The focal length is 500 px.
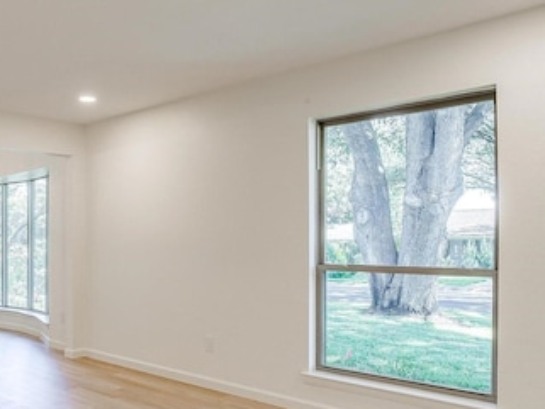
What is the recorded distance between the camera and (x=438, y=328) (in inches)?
136

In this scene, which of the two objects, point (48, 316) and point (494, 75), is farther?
point (48, 316)

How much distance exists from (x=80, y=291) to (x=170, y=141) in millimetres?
1981

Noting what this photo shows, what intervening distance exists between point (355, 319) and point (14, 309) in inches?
207

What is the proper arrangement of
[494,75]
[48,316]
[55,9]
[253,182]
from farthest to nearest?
[48,316] → [253,182] → [494,75] → [55,9]

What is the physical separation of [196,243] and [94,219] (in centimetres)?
153

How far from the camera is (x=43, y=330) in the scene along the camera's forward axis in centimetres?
602

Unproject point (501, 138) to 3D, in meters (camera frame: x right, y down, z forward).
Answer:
(1.25, -0.36, 3.21)

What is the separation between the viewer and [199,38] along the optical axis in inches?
128

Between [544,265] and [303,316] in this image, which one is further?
[303,316]

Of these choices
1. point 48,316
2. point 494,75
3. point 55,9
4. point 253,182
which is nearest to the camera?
point 55,9

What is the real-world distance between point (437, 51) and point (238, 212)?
1.76 m

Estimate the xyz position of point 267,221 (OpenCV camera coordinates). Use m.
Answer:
(-0.07, 0.14, 3.99)

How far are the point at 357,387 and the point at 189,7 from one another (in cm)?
264

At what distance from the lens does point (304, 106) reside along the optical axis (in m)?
3.89

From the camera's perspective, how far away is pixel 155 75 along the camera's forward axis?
3879 mm

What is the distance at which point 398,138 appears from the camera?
3.69m

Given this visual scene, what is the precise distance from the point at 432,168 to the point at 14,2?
2.70 m

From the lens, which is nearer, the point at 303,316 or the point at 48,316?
the point at 303,316

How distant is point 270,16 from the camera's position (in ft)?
9.86

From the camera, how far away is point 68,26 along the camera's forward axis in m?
2.91

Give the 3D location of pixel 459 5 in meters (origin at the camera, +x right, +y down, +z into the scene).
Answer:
(0.96, -1.05, 3.06)

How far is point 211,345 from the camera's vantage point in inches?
166
